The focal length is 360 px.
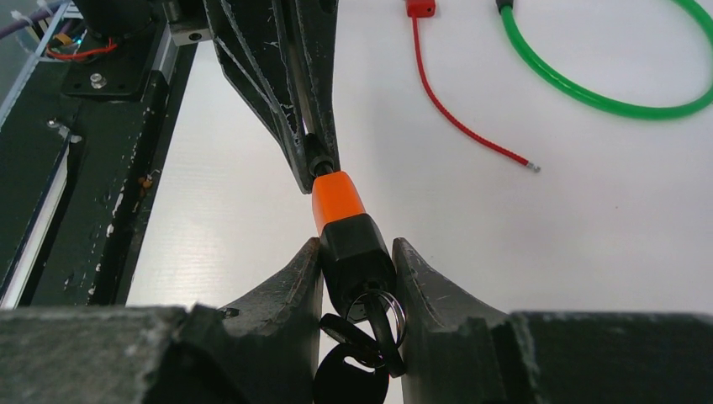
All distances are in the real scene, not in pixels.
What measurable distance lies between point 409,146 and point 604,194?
0.186 metres

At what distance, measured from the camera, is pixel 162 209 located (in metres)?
0.296

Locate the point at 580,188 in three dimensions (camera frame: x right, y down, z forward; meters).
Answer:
(0.206, -0.013, 0.335)

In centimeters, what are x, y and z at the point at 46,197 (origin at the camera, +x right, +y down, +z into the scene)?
(-25.3, -0.4, 29.0)

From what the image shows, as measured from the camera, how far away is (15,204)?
0.283m

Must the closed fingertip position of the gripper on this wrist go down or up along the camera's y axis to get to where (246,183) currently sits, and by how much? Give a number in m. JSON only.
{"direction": "up", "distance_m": 0.034}

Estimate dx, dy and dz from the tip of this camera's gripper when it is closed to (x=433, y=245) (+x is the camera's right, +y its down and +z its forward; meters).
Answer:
(0.061, 0.017, 0.149)

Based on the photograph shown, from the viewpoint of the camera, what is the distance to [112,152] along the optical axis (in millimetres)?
315

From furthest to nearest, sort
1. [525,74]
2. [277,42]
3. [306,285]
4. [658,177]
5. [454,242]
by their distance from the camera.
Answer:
[525,74], [658,177], [454,242], [277,42], [306,285]

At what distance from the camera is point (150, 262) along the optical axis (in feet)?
0.903

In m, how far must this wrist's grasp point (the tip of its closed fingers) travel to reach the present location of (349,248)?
0.037

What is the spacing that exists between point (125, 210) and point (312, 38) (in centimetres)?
24.8

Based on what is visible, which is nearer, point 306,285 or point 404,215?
point 306,285

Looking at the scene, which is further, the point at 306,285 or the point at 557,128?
the point at 557,128

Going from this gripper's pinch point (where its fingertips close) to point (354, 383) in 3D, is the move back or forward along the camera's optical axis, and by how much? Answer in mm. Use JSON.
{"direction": "back", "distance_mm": 43}

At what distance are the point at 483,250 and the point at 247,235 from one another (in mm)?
193

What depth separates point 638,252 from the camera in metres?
0.308

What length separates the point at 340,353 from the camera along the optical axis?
4.22 inches

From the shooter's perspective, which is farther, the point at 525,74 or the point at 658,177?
the point at 525,74

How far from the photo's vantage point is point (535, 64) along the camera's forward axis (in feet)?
1.317

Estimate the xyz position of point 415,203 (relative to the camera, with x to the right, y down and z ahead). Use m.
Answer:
(0.049, 0.001, 0.315)

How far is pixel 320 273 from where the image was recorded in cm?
12.5

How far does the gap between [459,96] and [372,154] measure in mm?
121

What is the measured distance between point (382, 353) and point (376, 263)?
0.085 ft

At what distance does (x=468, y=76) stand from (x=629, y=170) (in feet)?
0.605

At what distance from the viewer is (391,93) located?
0.373 m

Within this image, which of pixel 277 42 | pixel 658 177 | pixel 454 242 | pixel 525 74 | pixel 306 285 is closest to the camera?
pixel 306 285
